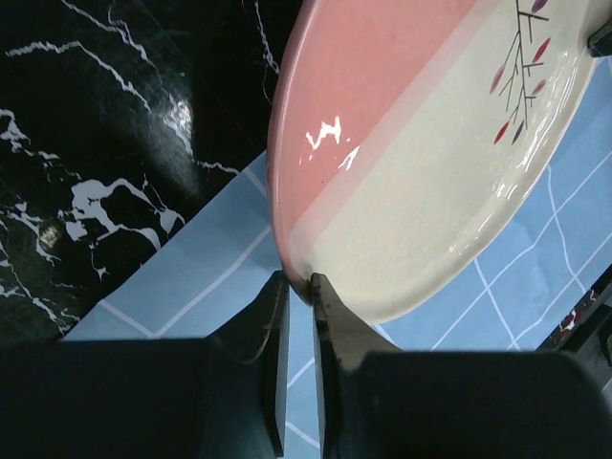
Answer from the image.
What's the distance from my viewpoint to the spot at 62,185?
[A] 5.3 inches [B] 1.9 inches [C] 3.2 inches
A
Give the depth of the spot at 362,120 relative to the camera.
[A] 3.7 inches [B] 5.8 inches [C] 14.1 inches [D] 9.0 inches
B
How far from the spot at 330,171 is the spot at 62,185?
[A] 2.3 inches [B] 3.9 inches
B
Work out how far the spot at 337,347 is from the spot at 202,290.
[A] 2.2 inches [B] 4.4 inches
B
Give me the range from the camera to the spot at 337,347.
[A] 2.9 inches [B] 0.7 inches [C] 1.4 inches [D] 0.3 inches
A
